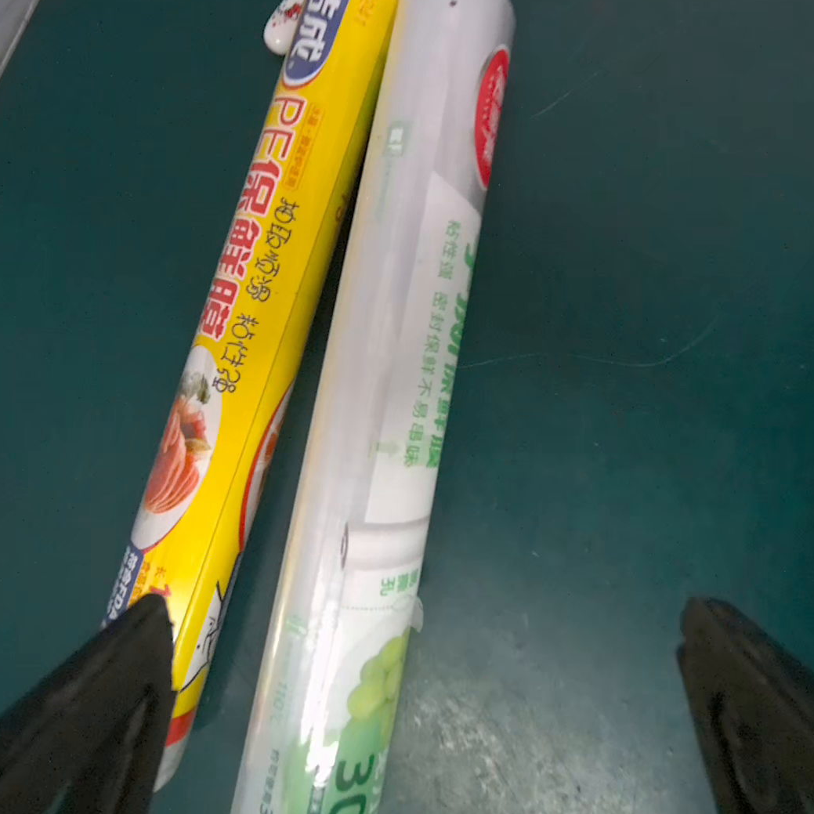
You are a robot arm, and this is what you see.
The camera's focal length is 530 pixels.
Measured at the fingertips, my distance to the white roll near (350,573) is 3.1 inches.
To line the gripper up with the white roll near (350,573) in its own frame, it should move 1.1 inches left and 2.0 inches down.
